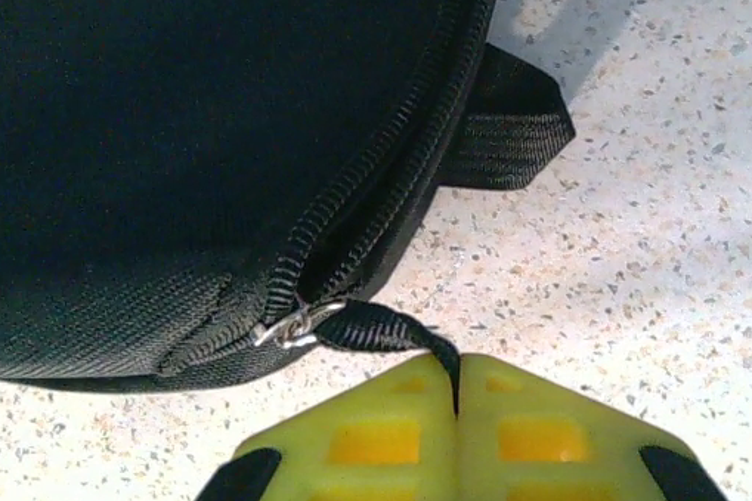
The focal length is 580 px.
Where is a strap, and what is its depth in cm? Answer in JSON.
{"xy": [514, 129], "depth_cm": 16.7}
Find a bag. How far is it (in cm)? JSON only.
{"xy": [238, 73], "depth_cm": 17.2}
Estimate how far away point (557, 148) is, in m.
0.181
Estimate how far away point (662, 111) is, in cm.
18.0
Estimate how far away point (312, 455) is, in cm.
6.2
